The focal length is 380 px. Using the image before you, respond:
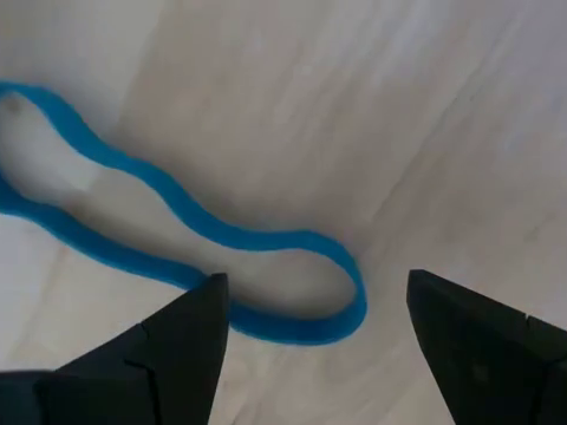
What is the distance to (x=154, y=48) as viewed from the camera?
0.125m

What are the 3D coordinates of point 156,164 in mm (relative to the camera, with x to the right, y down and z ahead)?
(-45, -17, 135)

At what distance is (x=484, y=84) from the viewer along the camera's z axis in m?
0.115

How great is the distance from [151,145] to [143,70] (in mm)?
25

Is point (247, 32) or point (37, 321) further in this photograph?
point (37, 321)

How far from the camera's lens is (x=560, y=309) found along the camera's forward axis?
0.129 metres

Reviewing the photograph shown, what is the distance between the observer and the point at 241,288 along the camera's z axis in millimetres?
142

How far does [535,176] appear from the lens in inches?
4.71

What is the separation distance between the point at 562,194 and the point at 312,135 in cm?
8.1

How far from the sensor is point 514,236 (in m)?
0.125

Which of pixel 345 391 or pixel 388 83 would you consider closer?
pixel 388 83

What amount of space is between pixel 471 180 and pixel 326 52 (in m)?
0.061

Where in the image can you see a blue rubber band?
[155,218]

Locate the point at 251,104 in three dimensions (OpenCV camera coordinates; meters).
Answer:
(-0.011, -0.035, 0.125)

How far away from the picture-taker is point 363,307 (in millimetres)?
136

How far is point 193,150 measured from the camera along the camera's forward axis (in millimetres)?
132

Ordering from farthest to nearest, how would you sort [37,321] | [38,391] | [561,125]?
[37,321] → [561,125] → [38,391]
